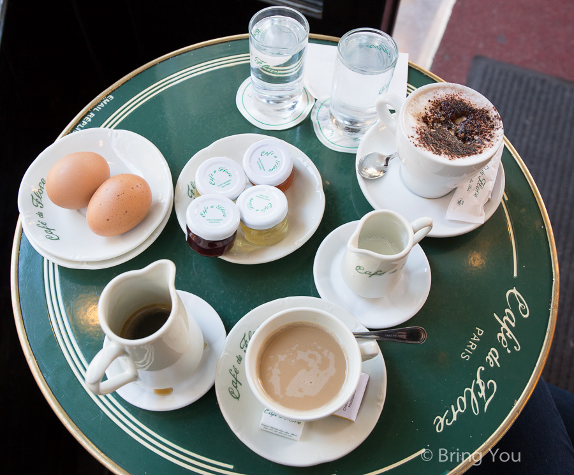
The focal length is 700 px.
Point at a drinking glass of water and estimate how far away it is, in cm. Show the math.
Position in the image: (277, 58)
Opposite edges: (276, 116), (279, 7)
Size in pixels = sqrt((279 - 276)^2 + (116 - 7)^2) = 109 px
Actual size: about 11.5 cm
Distance = focal length * actual size / size in pixels = 700 * 11.5 / 109 = 73.9 cm
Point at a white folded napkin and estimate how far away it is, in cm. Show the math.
Position in the image: (327, 68)
Opposite edges: (305, 68), (406, 76)
Size in pixels = sqrt((406 - 305)^2 + (76 - 68)^2) = 101 px
Actual size: about 11.5 cm
Distance = focal length * actual size / size in pixels = 700 * 11.5 / 101 = 79.7 cm
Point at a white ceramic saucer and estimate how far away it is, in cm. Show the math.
Position in the image: (314, 431)
Opposite edges: (224, 351), (361, 442)
Size in pixels = sqrt((361 - 224)^2 + (442 - 351)^2) = 164 px
Actual size: about 14.3 cm
Distance = focal length * actual size / size in pixels = 700 * 14.3 / 164 = 61.0 cm
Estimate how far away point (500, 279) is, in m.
0.704
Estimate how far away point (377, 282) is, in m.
0.634
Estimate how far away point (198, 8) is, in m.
1.056
